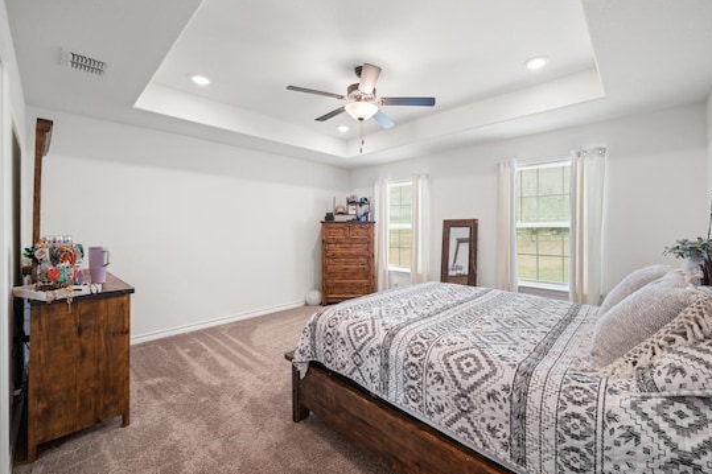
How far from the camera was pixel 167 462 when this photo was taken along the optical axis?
1780 millimetres

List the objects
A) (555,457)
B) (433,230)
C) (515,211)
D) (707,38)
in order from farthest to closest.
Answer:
(433,230)
(515,211)
(707,38)
(555,457)

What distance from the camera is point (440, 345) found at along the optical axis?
4.70 ft

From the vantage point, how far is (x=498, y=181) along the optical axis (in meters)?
3.71

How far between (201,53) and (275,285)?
10.1 ft

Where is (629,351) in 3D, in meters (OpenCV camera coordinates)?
(1.03, 0.43, 1.10)

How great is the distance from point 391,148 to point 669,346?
358cm

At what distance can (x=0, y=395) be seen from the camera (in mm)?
1584

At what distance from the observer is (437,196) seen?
14.4 feet

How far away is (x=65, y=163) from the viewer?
316 cm

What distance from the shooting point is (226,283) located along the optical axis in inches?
165

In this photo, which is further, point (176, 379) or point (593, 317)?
point (176, 379)

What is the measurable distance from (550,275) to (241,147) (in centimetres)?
424

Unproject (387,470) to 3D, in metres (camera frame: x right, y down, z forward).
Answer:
(0.17, 1.19, 1.63)

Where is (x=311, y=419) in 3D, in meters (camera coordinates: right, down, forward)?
(-0.28, 1.18, 2.09)

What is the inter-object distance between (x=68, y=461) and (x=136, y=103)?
2720 millimetres

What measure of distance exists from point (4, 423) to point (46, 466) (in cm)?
40

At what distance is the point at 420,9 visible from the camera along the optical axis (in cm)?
189

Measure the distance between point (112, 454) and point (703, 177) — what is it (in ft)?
15.6

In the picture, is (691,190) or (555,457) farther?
(691,190)

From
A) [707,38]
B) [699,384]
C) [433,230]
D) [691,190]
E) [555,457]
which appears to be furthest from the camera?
[433,230]

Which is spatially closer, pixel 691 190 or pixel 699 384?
pixel 699 384

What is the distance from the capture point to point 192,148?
12.7 ft
